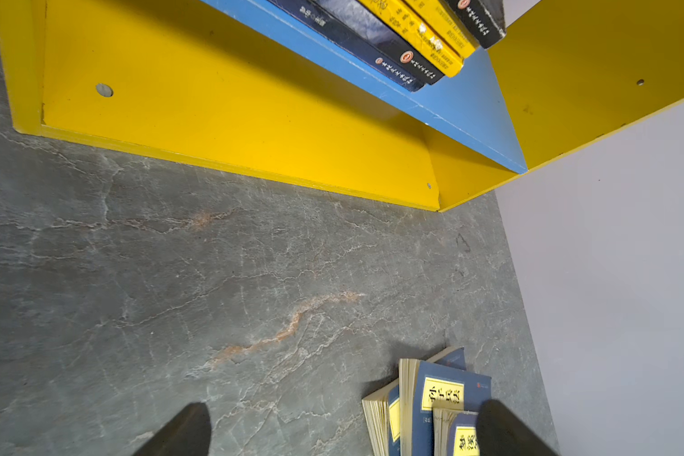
<question>In which horizontal direction in the image should the gripper be moved to line up with the black book seen at 297,10?</question>
<answer>Left.</answer>
<question>depth check: moving the yellow cartoon book seen at 406,19 to the navy book seen at 433,385, does it go closer to the camera or farther from it?</question>
<answer>Farther.</answer>
<question>To reach the navy book seen at 433,385, which is stationary, would the black book seen at 297,10 move closer to the camera or farther from the camera?</question>
<answer>Farther.</answer>
<question>one word, left or right: which side of the black book seen at 297,10 is the navy book seen at 433,385 on in the picture?</question>
<answer>Right.</answer>
